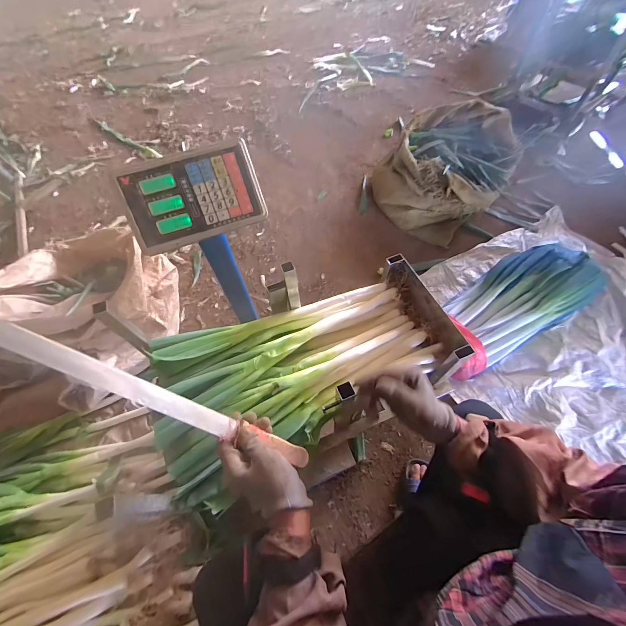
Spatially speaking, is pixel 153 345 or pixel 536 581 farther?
pixel 153 345

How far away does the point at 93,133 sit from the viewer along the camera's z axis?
1775mm

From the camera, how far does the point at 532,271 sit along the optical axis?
3.489 ft

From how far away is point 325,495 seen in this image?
0.841 meters

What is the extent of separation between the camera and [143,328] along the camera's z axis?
0.977 m

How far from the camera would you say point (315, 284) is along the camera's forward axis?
120.8cm

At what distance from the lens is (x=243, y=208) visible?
0.569m

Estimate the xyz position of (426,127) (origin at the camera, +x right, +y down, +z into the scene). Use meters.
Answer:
(0.521, -0.850, 1.383)

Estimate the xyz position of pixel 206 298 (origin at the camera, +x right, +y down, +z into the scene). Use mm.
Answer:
(-426, -57, 1203)

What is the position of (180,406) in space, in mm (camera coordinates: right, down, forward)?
(-175, 123, 398)

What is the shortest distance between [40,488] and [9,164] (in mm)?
1572

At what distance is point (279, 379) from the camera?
623 mm

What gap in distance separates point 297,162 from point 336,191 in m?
0.262

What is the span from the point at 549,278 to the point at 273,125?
1.642 m

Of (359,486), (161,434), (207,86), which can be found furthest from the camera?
(207,86)

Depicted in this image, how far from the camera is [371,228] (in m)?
1.361

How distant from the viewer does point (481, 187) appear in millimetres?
1146

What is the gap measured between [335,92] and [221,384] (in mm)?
2117

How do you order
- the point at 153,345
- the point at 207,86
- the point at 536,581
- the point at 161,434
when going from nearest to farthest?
1. the point at 536,581
2. the point at 161,434
3. the point at 153,345
4. the point at 207,86

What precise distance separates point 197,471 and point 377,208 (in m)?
1.232

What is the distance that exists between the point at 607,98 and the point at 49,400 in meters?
3.135

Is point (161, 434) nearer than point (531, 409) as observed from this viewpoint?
Yes

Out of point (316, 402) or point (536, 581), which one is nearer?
point (536, 581)
